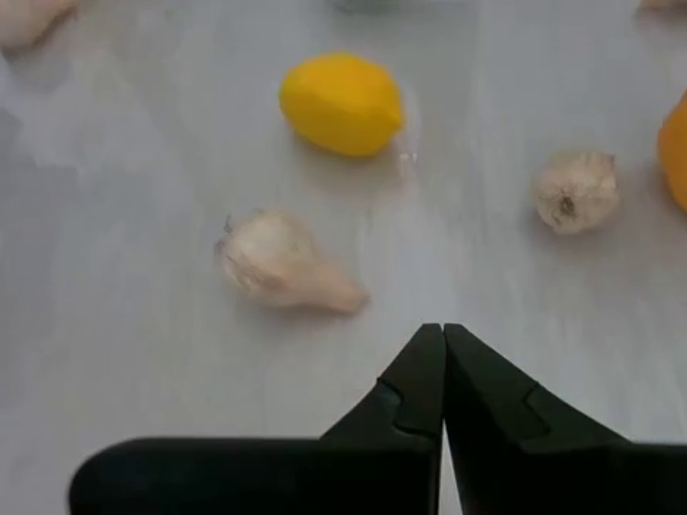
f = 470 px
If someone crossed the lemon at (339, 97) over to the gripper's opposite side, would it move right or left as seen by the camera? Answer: right
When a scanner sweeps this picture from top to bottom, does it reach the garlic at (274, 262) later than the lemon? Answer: yes
